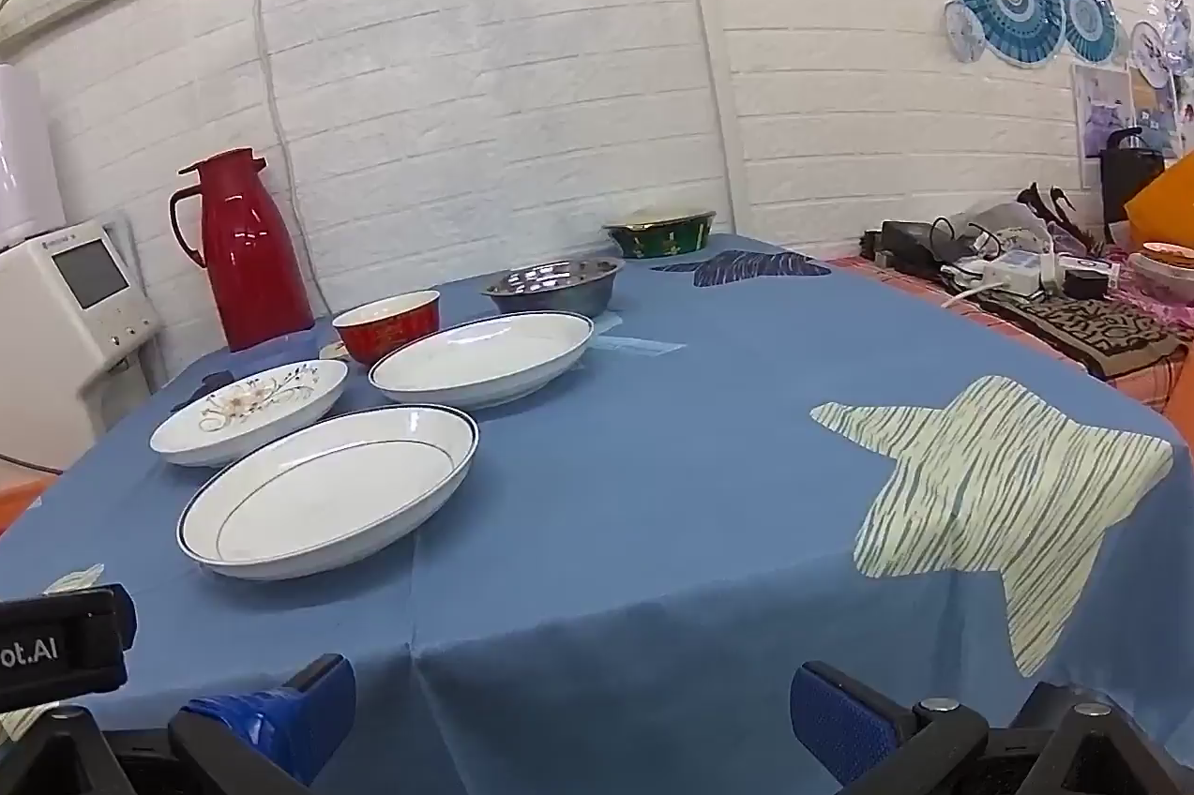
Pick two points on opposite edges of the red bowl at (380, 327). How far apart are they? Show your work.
Actual span: about 9.5 cm
Opposite edges: (345, 344), (438, 296)
Apparent span = sqrt((438 - 345)^2 + (344 - 296)^2) = 105 px
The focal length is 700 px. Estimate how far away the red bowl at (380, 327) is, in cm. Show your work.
Distance from the camera = focal length * actual span / apparent span = 700 * 9.5 / 105 = 63.3 cm
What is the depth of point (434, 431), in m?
0.415
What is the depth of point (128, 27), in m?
0.746
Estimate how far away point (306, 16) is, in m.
0.811
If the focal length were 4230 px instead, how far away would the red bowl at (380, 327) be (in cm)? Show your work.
Distance from the camera = focal length * actual span / apparent span = 4230 * 9.5 / 105 = 382.7 cm
